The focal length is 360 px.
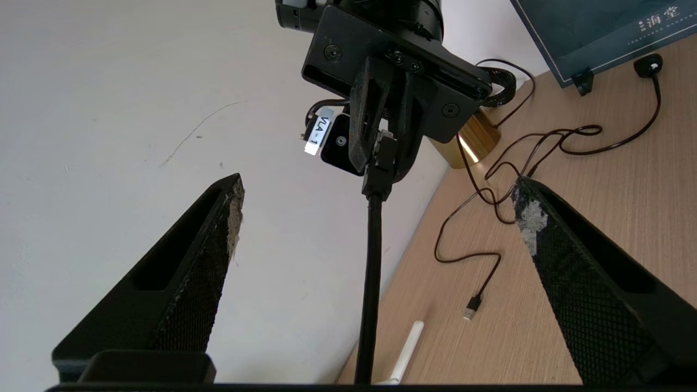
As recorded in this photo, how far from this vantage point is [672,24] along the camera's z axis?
0.522 metres

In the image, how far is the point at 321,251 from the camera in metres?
0.547

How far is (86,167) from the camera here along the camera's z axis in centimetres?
39.3

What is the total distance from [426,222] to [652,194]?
34.3 centimetres

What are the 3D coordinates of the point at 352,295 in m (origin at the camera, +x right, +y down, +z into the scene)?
(0.006, 0.152, 0.568)

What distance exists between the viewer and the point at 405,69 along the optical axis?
0.183 metres

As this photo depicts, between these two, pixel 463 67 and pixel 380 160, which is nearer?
pixel 380 160

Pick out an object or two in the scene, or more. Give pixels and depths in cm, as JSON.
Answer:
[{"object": "dark board", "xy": [599, 32], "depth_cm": 56.5}]

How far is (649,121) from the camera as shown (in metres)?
0.450

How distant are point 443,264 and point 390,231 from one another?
0.126 metres

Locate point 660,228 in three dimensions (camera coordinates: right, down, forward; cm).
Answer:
(30.7, 2.8, 34.6)

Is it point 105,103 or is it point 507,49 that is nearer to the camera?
point 105,103

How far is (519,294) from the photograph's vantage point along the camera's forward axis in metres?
0.413

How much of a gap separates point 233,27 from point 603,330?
1.912ft

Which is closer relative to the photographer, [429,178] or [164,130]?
[164,130]

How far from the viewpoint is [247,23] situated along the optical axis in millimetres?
540

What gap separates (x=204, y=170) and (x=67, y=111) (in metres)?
0.156

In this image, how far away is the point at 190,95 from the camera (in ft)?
1.557
